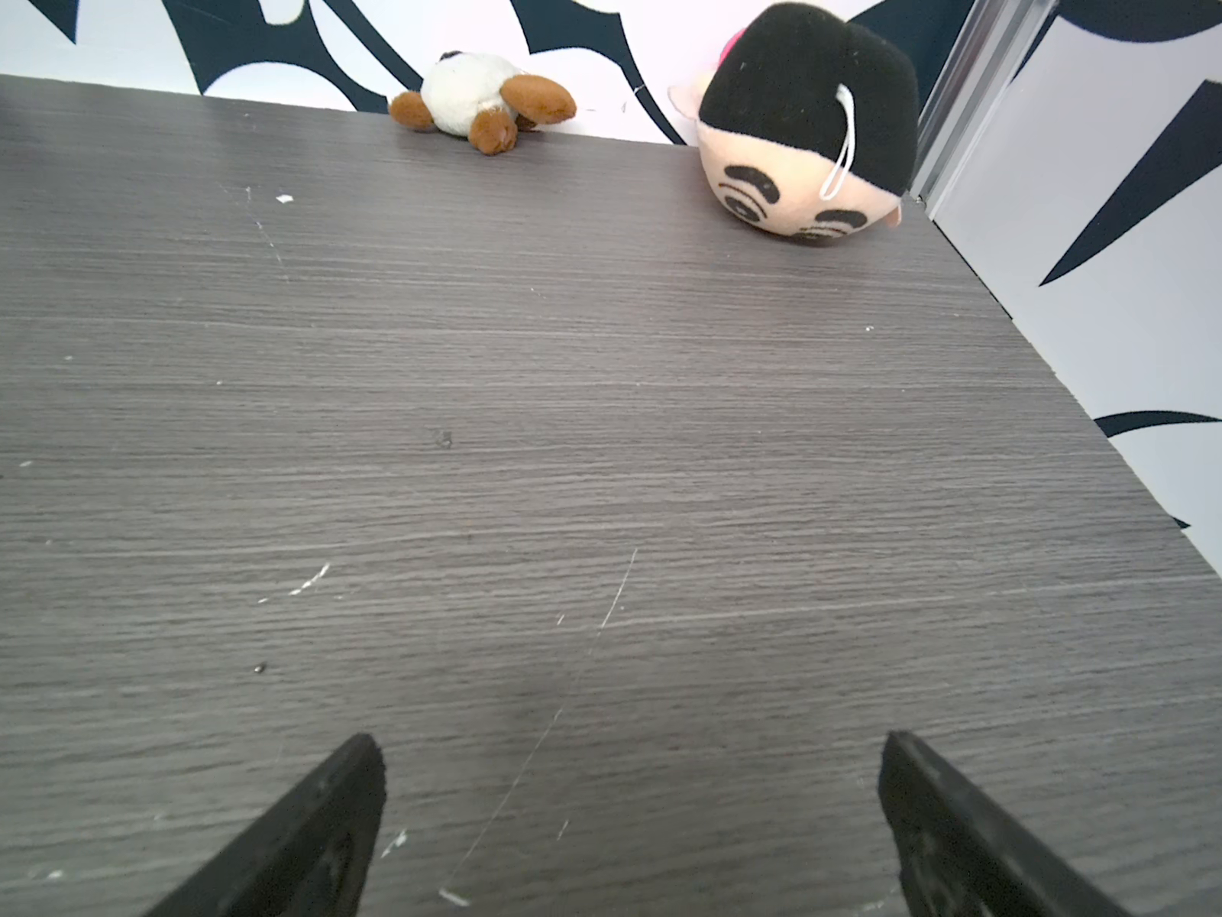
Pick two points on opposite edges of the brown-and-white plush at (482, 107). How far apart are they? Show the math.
Actual size ~ 5.4 cm
Edge pixels: (470, 143), (500, 57)
Size in pixels = sqrt((500 - 470)**2 + (143 - 57)**2) = 91 px
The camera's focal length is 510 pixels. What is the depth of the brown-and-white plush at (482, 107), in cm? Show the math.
Depth = focal length * actual size / size in pixels = 510 * 5.4 / 91 = 30.3 cm
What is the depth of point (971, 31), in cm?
36.9
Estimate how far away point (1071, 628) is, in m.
0.182
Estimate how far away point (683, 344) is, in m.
0.244
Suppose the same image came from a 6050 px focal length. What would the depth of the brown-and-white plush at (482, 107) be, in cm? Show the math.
Depth = focal length * actual size / size in pixels = 6050 * 5.4 / 91 = 359.0 cm
